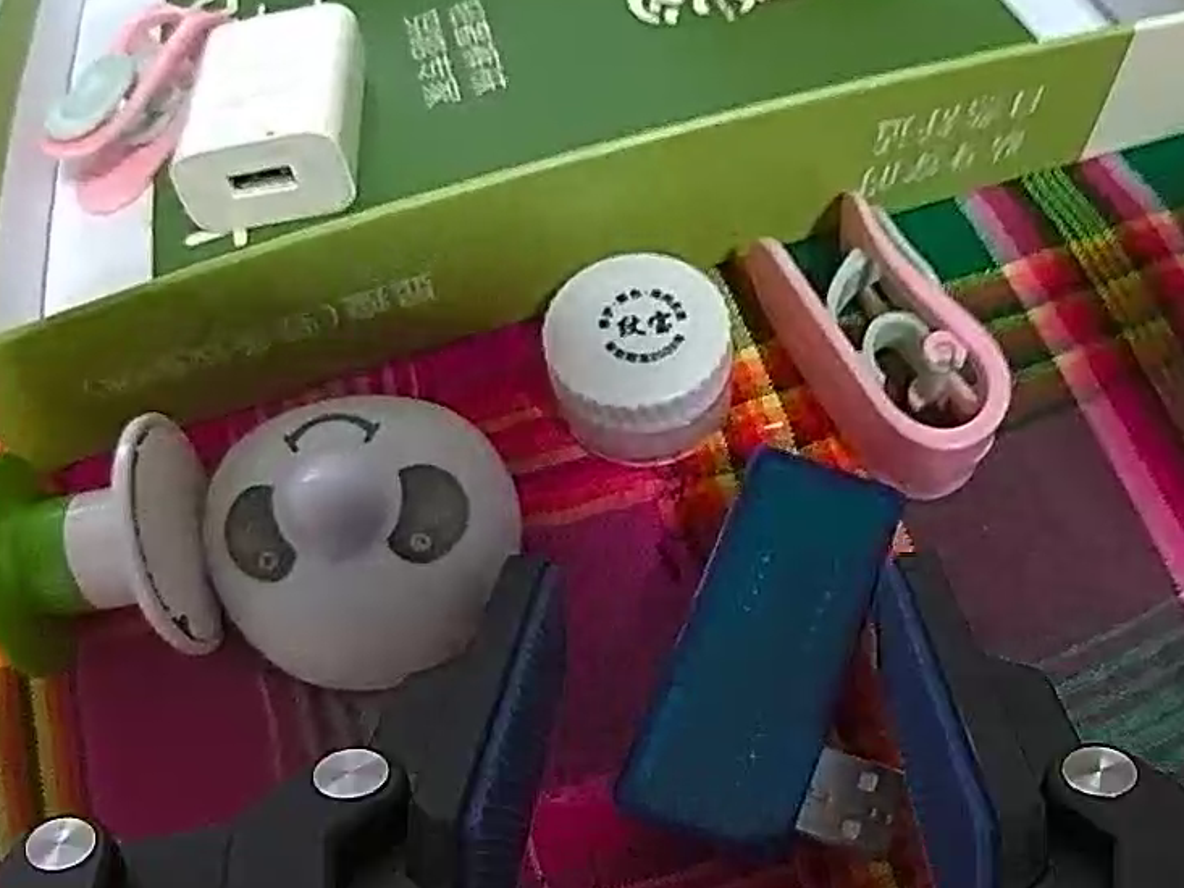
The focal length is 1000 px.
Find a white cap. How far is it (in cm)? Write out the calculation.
Location: (642, 341)
Edge pixels: (628, 256), (651, 463)
Size in pixels = sqrt((651 - 628)^2 + (463 - 256)^2) = 208 px
Real size ≈ 3.0 cm
Distance from the camera = focal length * real size / size in pixels = 1000 * 3.0 / 208 = 14.4 cm
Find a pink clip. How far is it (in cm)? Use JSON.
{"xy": [112, 84], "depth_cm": 16.3}
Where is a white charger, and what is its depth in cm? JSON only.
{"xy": [273, 117], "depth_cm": 15.8}
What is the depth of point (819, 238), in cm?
17.0
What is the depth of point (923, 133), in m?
0.157
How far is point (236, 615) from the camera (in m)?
0.119
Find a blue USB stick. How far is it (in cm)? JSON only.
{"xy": [763, 664], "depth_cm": 11.7}
